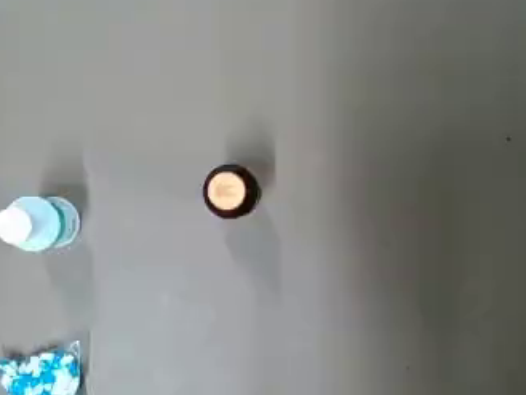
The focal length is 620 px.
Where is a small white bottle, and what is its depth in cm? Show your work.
Pixel: (35, 224)
Edge pixels: (37, 197), (37, 251)
Apparent size = 251 - 197 = 54 px
True size ≈ 4.5 cm
Distance = focal length × true size / apparent size = 620 × 4.5 / 54 = 51.7 cm
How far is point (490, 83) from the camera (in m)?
0.554
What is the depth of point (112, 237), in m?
0.580
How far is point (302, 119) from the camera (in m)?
0.562
